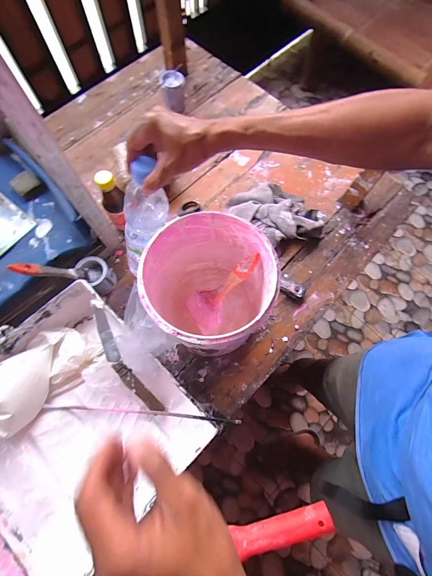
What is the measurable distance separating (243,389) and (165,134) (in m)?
0.411

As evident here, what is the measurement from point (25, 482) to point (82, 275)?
32.1 centimetres

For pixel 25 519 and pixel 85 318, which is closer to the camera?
pixel 25 519

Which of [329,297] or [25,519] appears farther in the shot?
[329,297]

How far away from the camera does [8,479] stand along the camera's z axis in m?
0.400

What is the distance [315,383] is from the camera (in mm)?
685

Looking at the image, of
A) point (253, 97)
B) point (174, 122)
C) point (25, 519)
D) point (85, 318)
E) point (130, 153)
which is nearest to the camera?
point (174, 122)

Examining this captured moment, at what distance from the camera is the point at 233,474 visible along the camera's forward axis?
1.084m

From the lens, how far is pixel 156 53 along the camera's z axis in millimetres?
752

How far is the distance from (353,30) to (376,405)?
75.89 inches

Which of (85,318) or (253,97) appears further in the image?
(253,97)

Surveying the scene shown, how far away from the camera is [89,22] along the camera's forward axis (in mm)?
994

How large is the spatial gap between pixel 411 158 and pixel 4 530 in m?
0.677

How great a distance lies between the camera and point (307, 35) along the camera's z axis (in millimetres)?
1703

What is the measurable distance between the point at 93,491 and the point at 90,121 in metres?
0.789

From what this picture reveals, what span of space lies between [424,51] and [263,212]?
1.671 m

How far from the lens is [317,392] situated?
0.672 m

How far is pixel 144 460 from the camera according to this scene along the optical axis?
0.197 metres

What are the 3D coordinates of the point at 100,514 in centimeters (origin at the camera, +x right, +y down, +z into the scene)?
(-7.1, 13.9, 17.2)

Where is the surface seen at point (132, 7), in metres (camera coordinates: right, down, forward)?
(-0.312, -1.055, 1.048)

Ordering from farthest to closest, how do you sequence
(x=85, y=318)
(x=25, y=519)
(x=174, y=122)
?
(x=85, y=318)
(x=25, y=519)
(x=174, y=122)

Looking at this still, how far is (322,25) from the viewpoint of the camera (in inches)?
63.62

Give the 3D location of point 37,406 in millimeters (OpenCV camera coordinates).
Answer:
(-290, 192, 453)
